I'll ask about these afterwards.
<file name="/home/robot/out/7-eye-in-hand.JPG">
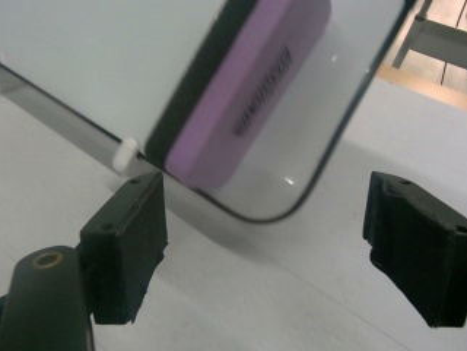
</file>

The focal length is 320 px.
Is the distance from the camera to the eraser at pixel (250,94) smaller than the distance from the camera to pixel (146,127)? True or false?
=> True.
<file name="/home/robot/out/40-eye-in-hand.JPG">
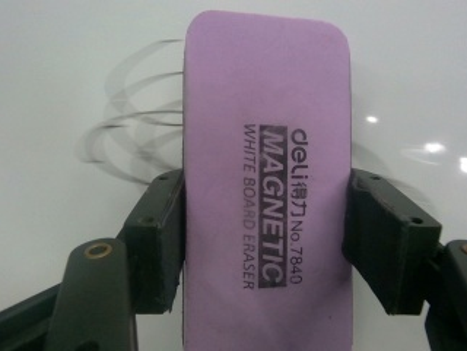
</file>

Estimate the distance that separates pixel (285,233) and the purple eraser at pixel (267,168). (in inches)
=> Roughly 0.7 inches.
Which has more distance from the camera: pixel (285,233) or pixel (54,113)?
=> Pixel (54,113).
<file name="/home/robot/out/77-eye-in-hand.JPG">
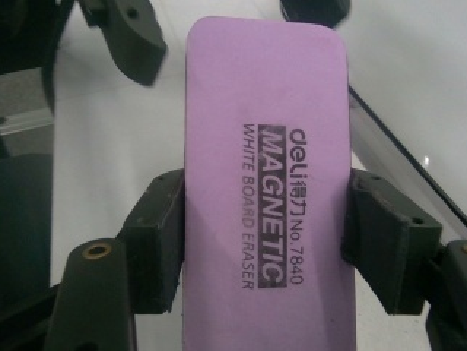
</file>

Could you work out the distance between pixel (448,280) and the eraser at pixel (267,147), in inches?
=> Roughly 1.9 inches.
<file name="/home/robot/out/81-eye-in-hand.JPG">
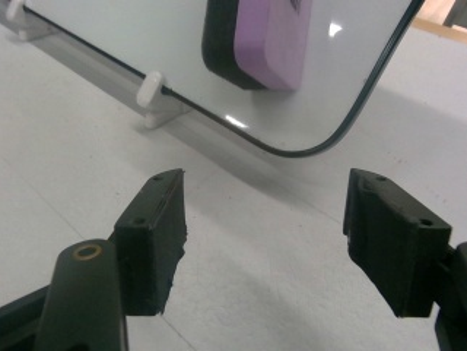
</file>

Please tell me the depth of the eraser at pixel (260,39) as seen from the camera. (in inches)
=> Roughly 4.6 inches.
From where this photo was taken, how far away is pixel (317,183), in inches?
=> Roughly 7.3 inches.
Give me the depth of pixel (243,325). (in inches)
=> Roughly 5.1 inches.
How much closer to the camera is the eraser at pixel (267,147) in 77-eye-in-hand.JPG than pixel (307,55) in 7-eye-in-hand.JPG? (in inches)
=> 3.2 inches.
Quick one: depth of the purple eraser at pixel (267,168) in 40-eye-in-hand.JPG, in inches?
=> Roughly 3.5 inches.
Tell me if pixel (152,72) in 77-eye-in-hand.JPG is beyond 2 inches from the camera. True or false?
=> True.
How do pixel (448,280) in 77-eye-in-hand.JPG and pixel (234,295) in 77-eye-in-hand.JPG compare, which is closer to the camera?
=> Pixel (448,280) in 77-eye-in-hand.JPG.
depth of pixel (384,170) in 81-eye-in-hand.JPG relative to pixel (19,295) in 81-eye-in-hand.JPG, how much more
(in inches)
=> Roughly 2.4 inches.
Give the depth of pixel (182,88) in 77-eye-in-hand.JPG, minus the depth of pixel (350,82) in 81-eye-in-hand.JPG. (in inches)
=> 4.2 inches.
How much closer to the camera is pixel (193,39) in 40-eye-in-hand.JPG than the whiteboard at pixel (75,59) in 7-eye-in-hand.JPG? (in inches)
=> 5.7 inches.
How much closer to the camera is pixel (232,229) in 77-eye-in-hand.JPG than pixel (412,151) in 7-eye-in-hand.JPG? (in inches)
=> 7.9 inches.
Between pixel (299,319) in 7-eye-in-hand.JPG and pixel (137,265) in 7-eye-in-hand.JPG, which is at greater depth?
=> Pixel (299,319) in 7-eye-in-hand.JPG.
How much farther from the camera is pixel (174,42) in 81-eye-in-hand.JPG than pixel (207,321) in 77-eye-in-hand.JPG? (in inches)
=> 4.3 inches.
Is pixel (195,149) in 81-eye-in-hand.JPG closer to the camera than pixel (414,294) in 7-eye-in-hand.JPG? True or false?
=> False.
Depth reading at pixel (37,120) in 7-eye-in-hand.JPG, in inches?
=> Roughly 10.3 inches.
